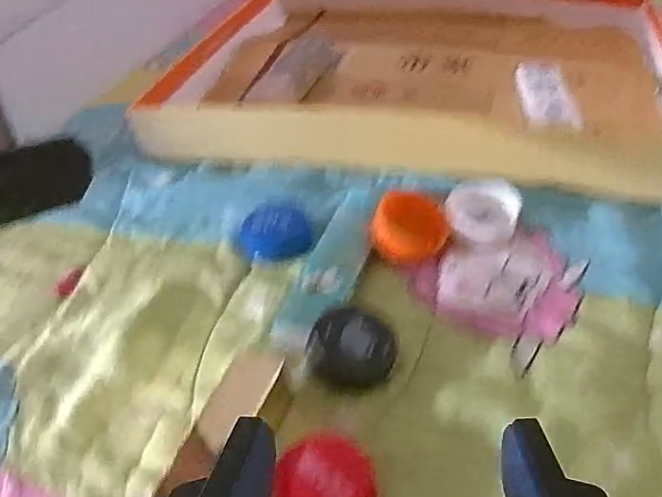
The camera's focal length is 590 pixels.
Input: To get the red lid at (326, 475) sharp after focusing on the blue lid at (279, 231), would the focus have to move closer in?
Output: yes
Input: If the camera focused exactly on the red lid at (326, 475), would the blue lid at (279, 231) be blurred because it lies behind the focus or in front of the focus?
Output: behind the focus
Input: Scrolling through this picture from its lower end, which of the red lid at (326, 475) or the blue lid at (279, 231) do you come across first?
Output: the red lid
